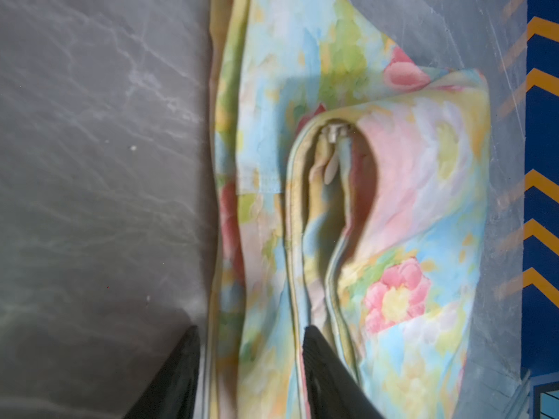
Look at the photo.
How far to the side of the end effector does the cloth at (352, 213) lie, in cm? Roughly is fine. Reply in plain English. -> Lining my fingers up with the cloth at (352, 213) takes a sideways move of 4 cm to the right.
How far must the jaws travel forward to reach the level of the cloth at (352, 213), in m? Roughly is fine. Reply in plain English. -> In the pointing direction, the distance still to close between the jaws and the cloth at (352, 213) is 0.02 m.
